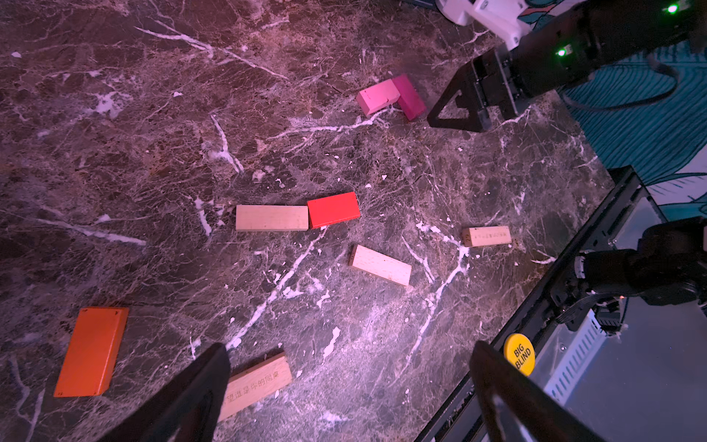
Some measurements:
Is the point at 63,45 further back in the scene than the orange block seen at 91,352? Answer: Yes
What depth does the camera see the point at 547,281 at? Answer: 15.5 in
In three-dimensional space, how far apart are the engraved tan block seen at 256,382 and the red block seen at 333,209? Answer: 7.0 in
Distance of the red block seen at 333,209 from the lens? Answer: 11.4 in
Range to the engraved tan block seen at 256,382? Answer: 9.0 in
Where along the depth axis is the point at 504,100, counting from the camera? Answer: 9.7 in
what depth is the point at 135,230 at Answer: 9.4 in
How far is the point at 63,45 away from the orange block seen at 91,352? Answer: 11.2 in
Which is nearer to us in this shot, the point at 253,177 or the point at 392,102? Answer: The point at 253,177
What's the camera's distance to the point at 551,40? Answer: 8.7 in
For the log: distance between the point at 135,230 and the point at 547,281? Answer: 21.7 in
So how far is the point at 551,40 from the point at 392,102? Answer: 7.3 in
